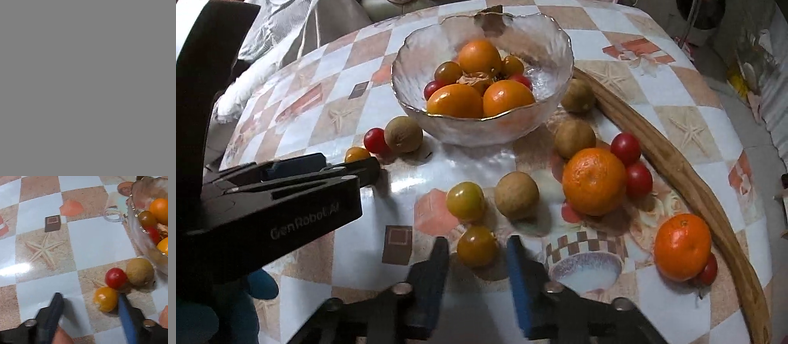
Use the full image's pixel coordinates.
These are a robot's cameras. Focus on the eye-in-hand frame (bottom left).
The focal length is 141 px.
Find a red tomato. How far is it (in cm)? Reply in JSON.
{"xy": [116, 277], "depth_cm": 11.9}
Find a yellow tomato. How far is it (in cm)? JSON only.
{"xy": [105, 298], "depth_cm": 11.0}
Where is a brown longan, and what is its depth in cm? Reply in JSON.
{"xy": [139, 271], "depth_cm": 11.6}
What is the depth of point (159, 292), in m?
0.130
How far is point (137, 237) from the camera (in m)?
0.125
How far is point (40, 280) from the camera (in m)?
0.133
